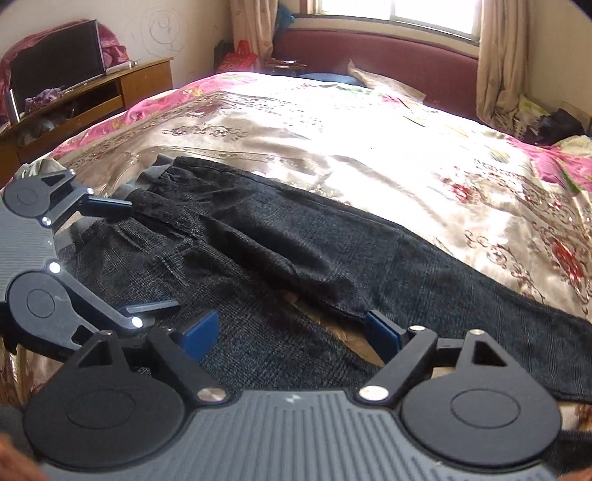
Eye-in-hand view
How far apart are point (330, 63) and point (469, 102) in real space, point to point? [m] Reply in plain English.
Point (330, 63) and point (469, 102) are 1.039 metres apart.
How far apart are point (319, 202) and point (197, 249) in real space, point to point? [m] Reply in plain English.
Point (319, 202) and point (197, 249) are 0.181 metres apart.
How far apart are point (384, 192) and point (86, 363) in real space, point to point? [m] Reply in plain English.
Point (384, 192) and point (86, 363) are 0.428 metres apart.
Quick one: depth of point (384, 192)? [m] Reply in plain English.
The distance between the camera and point (384, 192) comes out to 0.414 metres.
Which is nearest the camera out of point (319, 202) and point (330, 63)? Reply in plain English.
The nearer to the camera, of point (319, 202) and point (330, 63), is point (319, 202).
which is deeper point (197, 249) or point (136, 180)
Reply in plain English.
In terms of distance to the camera, between point (197, 249) and point (136, 180) the larger belongs to point (136, 180).
